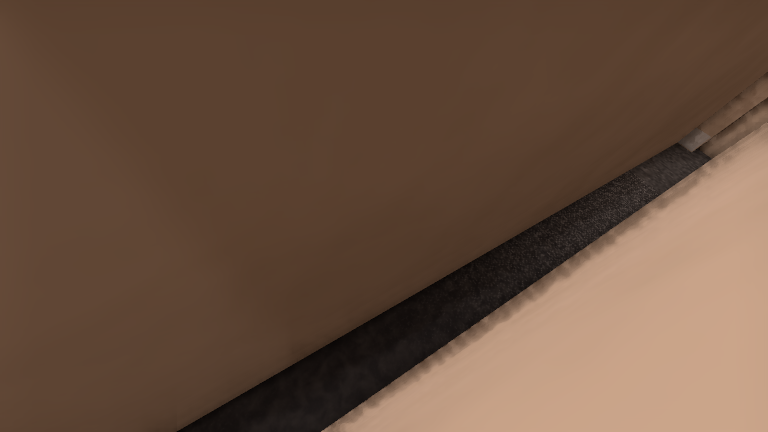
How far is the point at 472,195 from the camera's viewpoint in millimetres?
560

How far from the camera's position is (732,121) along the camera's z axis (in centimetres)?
169.3

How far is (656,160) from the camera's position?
178.4cm

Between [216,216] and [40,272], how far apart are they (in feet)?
0.369

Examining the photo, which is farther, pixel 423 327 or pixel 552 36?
pixel 423 327

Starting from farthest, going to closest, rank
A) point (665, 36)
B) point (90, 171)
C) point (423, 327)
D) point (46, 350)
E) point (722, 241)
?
point (423, 327)
point (665, 36)
point (46, 350)
point (90, 171)
point (722, 241)

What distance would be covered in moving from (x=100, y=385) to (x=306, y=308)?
0.286 m

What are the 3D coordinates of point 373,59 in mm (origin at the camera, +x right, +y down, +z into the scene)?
(-8, -113, 210)

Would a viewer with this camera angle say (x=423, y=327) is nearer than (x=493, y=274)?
Yes

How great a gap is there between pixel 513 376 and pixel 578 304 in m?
0.076

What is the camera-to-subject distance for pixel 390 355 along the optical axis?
96.0 cm

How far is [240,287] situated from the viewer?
36.3 centimetres

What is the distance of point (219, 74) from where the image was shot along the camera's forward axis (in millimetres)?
164

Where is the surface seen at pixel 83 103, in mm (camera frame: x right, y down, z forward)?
(-147, -55, 142)

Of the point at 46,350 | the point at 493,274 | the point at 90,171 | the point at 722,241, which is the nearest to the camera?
the point at 722,241

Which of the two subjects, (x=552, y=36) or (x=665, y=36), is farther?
(x=665, y=36)

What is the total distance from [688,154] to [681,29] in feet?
6.698

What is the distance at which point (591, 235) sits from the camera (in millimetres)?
1373

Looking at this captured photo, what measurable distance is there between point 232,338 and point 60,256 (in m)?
0.330

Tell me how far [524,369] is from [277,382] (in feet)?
3.161

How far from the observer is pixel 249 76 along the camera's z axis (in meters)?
0.174

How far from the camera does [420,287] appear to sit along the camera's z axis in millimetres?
1045

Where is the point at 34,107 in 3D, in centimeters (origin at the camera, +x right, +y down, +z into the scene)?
(-16.1, -5.0, 13.4)
